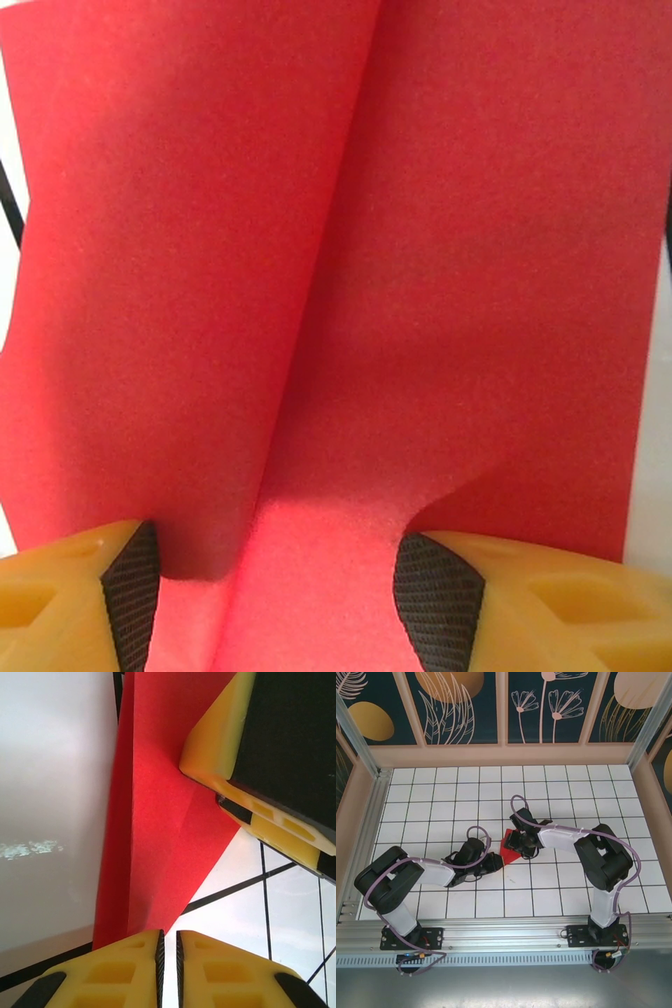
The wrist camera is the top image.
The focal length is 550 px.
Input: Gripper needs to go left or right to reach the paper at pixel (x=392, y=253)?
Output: Right.
